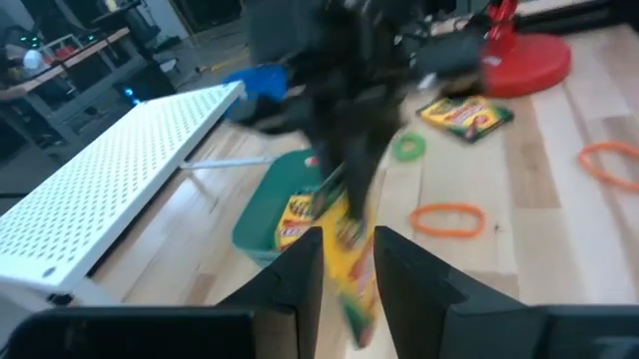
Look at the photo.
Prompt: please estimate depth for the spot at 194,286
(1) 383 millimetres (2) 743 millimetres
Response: 1

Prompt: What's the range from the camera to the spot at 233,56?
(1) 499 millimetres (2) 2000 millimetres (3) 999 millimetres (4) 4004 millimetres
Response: 4

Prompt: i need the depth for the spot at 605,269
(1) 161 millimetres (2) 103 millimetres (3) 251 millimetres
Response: 3

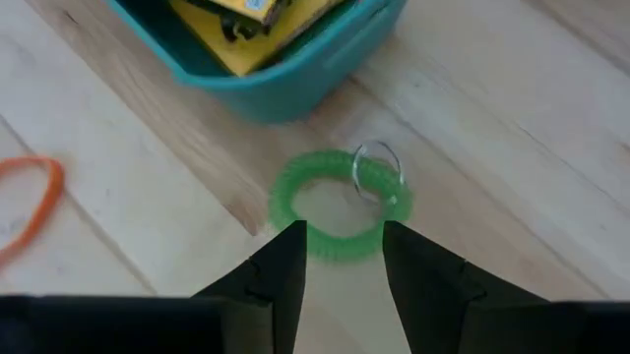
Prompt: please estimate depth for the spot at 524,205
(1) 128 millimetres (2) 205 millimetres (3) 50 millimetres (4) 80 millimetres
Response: 1

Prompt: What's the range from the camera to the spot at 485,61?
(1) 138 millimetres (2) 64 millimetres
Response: 1

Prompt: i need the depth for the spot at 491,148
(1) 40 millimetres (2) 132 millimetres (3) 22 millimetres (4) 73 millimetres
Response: 2

